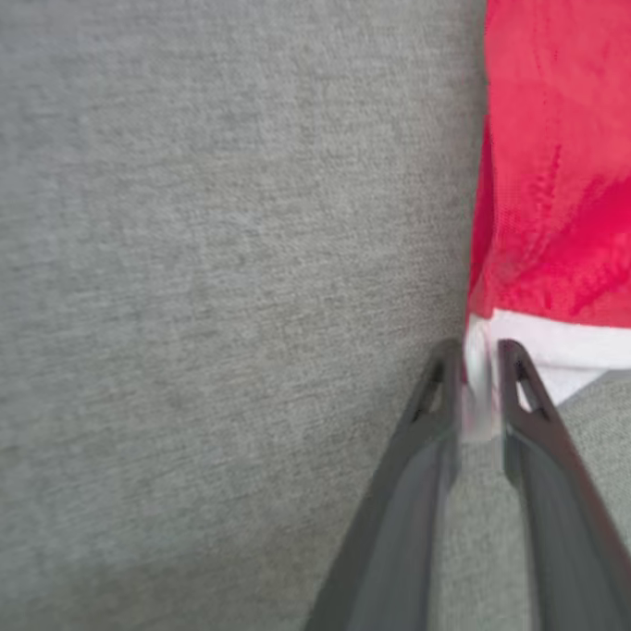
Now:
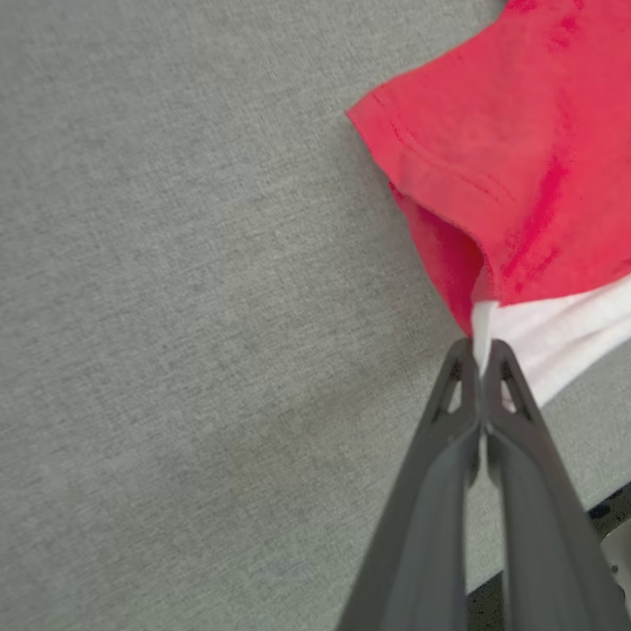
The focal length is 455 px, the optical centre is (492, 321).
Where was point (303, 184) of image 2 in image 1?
[159, 57]
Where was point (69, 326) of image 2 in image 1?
out of view
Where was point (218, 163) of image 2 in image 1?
out of view
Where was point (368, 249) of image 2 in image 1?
[248, 186]
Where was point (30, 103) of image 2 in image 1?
out of view
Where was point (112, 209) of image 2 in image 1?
out of view
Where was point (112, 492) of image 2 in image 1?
out of view
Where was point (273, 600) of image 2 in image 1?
out of view
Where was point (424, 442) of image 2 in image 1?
on the gripper
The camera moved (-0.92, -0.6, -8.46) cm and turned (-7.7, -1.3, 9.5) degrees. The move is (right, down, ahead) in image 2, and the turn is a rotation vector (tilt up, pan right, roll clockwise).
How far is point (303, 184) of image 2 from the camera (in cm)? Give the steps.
Same point in image 1: (159, 57)
Lens distortion: too large to triangulate
Depth by eye ≈ 17.9 cm
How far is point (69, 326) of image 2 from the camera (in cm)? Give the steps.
Same point in image 1: out of view, so can't triangulate
Depth by eye ≈ 15.3 cm
